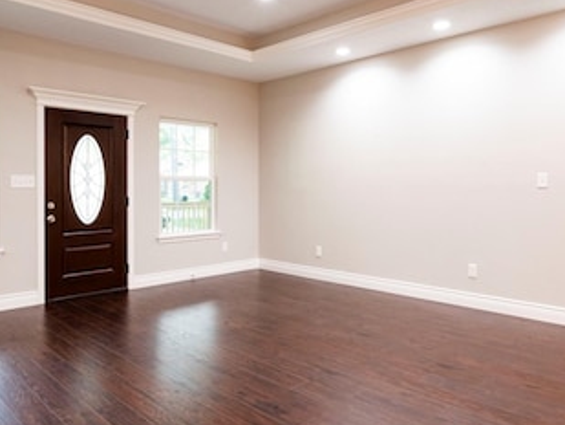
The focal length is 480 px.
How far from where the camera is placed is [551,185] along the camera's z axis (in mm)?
4413

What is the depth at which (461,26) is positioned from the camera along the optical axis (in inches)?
181

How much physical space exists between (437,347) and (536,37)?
9.62 feet

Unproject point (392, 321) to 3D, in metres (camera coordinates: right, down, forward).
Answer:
(1.00, 0.96, 4.60)

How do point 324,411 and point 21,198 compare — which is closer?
point 324,411

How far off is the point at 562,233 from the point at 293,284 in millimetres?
3028

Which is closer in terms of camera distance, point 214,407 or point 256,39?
point 214,407

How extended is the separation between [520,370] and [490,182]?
78.0 inches

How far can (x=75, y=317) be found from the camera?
4.73m

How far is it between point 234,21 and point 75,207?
110 inches

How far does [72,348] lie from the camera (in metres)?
3.89

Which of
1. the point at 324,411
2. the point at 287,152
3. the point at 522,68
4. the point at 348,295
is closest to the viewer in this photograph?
the point at 324,411

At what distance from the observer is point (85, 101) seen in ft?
17.5

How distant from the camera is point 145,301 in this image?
536cm

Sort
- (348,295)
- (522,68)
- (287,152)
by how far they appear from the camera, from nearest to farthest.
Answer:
(522,68)
(348,295)
(287,152)

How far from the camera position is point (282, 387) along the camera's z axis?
10.4 feet

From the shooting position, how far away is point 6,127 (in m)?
4.83

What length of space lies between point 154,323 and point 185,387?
4.81 ft

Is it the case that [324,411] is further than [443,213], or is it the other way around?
[443,213]

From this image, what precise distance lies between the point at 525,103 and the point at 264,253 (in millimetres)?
4123

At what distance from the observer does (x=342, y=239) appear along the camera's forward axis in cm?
620

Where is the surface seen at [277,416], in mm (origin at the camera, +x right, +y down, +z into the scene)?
(-30, 1091, 2814)

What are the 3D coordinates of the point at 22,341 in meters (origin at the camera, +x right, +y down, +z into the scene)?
(-2.09, 1.01, 4.04)
